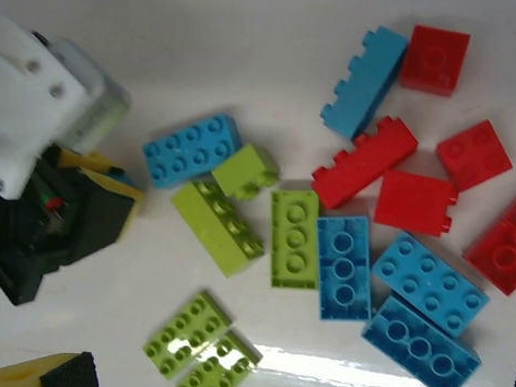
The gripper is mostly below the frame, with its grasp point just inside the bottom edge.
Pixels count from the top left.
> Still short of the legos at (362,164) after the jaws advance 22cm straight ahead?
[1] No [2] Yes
[1] No
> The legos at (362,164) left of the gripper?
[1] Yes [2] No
[2] No
